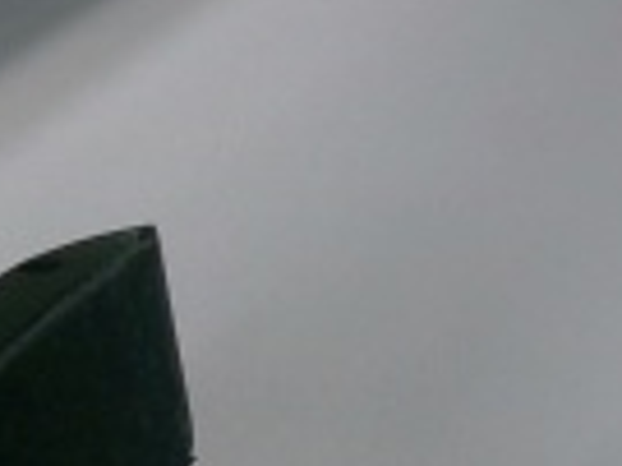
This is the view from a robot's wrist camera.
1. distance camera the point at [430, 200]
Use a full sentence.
The camera's distance to the point at [430, 200] comes out to 196mm.
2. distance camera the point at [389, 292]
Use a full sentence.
The camera's distance to the point at [389, 292] comes out to 183mm.
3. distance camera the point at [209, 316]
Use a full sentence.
The camera's distance to the point at [209, 316] comes out to 190mm.
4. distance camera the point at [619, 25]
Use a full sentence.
The camera's distance to the point at [619, 25] comes out to 217mm.
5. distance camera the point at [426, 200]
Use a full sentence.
The camera's distance to the point at [426, 200] comes out to 196mm.
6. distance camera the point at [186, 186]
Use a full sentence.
The camera's distance to the point at [186, 186] comes out to 214mm.
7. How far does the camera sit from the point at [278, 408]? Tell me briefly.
The point at [278, 408] is at a depth of 173mm.
